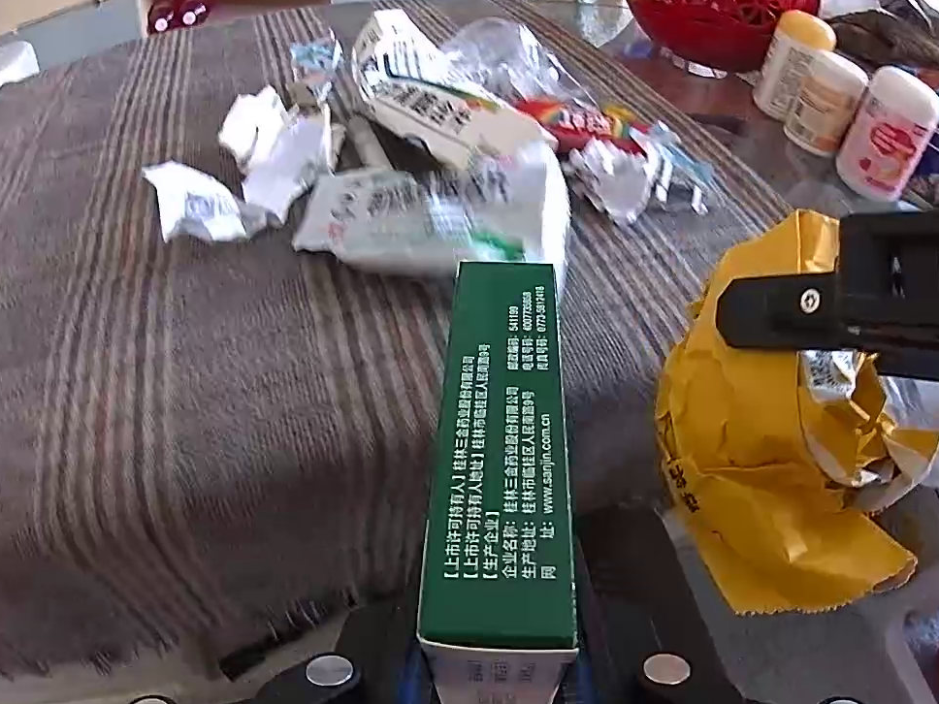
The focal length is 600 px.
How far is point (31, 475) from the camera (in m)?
0.175
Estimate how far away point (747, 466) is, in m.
0.141
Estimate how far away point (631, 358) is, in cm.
24.5
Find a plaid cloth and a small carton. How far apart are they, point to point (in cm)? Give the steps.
Plaid cloth: at (21, 432), depth ≈ 18.4 cm
Small carton: at (496, 594), depth ≈ 9.1 cm
Offset across the image ≈ 19.4 cm
Depth offset = 18.4 - 9.1 = 9.3 cm
Straight-line distance = √(offset across the image² + depth offset²) = √(19.4² + 9.3²) = 21.5 cm
